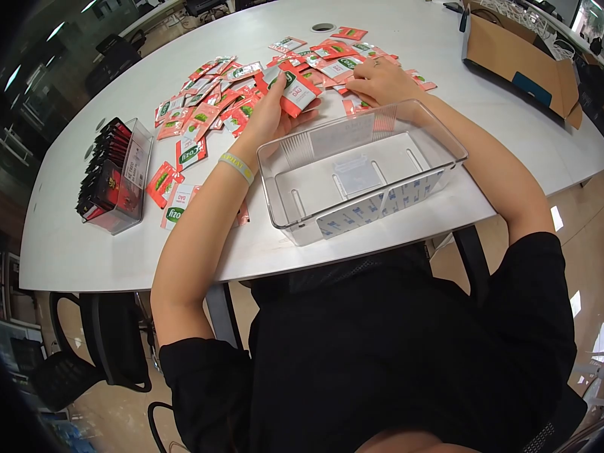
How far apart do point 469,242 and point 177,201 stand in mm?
533

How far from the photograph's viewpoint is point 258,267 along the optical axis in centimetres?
27.4

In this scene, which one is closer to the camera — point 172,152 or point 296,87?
point 296,87

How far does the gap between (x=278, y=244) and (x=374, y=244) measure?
0.371ft

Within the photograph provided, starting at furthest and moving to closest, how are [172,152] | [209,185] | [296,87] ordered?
[172,152], [296,87], [209,185]

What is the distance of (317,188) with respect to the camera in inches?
11.36

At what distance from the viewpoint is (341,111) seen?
1.042ft

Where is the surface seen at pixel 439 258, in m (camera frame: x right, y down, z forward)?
(0.601, 0.152, 0.890)

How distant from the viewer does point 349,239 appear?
26.6cm

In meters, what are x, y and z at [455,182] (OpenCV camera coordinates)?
(0.204, -0.057, 0.256)

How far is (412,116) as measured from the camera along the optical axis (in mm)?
257

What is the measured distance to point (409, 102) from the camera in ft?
0.815

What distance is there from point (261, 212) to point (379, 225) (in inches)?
5.79

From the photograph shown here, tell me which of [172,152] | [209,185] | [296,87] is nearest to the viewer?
[209,185]

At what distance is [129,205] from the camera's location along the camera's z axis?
304 mm

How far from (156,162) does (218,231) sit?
250mm

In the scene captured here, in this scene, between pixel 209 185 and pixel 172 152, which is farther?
pixel 172 152

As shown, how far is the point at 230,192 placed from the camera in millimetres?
264

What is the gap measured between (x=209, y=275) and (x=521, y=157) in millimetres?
498

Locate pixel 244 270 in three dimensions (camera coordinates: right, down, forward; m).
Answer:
(-0.071, 0.053, 0.275)

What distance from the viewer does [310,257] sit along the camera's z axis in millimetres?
268

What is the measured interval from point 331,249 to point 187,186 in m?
0.239
